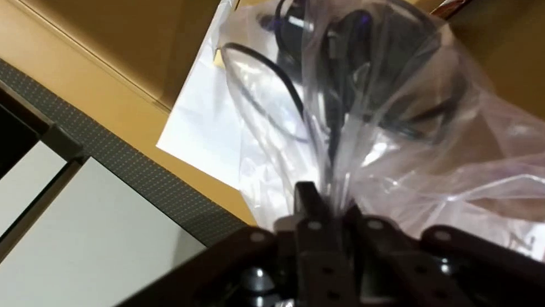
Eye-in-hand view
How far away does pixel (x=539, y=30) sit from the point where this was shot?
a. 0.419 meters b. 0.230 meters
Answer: a. 0.419 meters
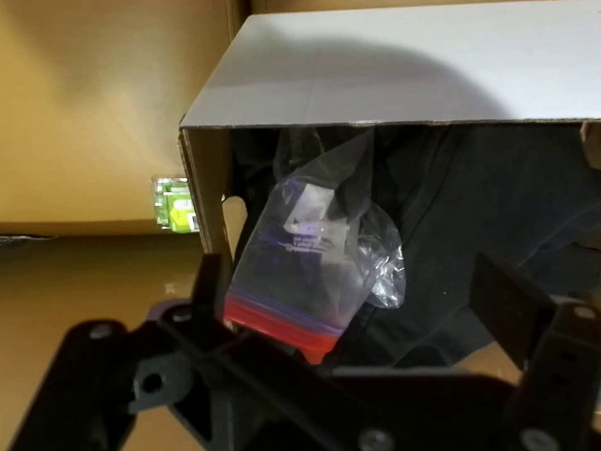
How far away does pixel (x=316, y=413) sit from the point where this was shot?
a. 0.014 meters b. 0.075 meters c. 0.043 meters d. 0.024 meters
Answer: b. 0.075 meters
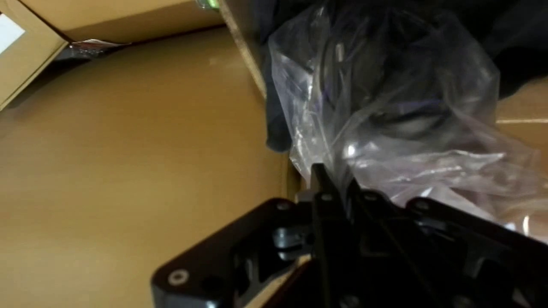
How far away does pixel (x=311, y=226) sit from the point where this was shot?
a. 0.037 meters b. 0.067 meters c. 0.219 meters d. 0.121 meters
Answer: d. 0.121 meters
